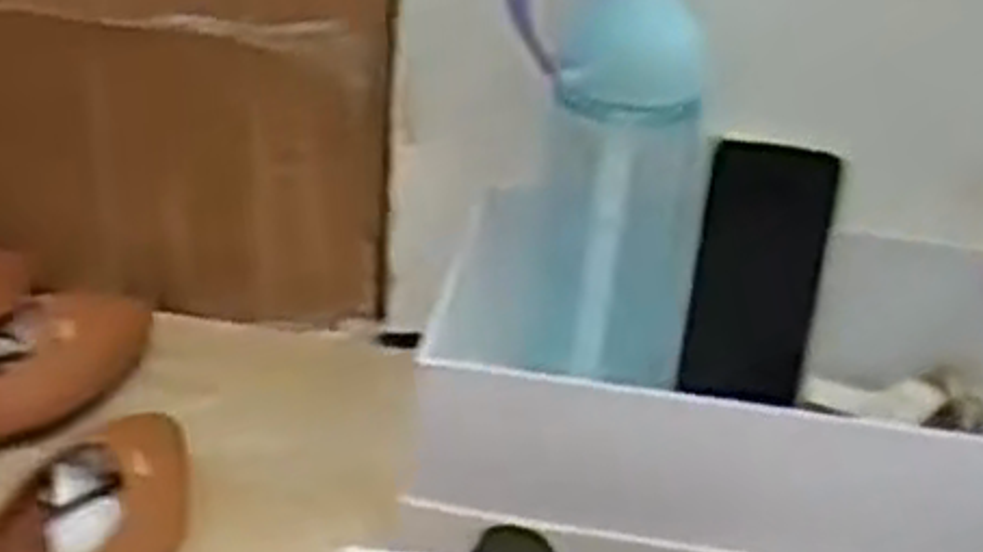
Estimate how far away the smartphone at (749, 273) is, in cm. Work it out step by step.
Edges: (780, 144), (737, 400)
Actual span across the view ≈ 14.3 cm
Span in the image = √((780 − 737)² + (400 − 144)²) = 260 px
Focal length ≈ 1530 px
Depth = focal length × actual span ÷ span in the image = 1530 × 14.3 ÷ 260 = 84.2 cm
